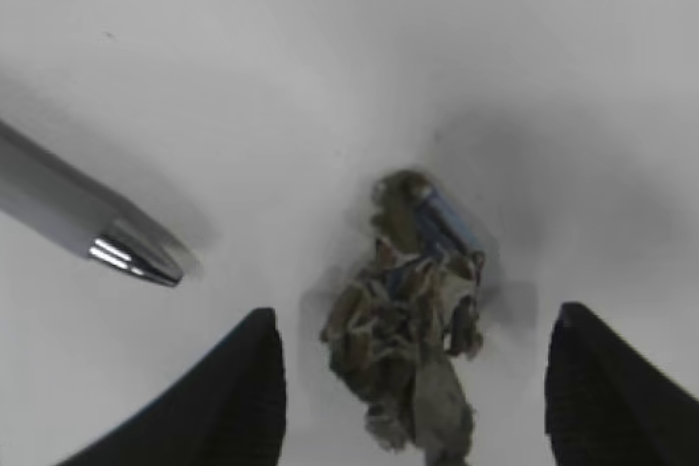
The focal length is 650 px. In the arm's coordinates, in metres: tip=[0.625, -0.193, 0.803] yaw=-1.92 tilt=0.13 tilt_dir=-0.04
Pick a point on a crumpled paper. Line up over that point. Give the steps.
Crumpled paper: pixel (389, 346)
Spot straight below the gripper: (411, 324)
Error right in the picture ~ -0.004 m
Error up in the picture ~ 0.002 m
Picture right, in the arm's axes = (cos(yaw), sin(yaw)) = (cos(-1.92), sin(-1.92)) = (-0.342, -0.940)
Picture up, in the arm's axes = (-sin(yaw), cos(yaw)) = (0.940, -0.342)
Move = error right * picture right + error up * picture up = -0.004 * (-0.342, -0.940) + 0.002 * (0.940, -0.342) = (0.003, 0.003) m
New position = tip + move = (0.625, -0.193) + (0.003, 0.003) = (0.628, -0.190) m
Length of the move = sqrt(0.003**2 + 0.003**2) = 0.004 m
Lined up already (within 0.02 m)? 0.004 < 0.02, so yes
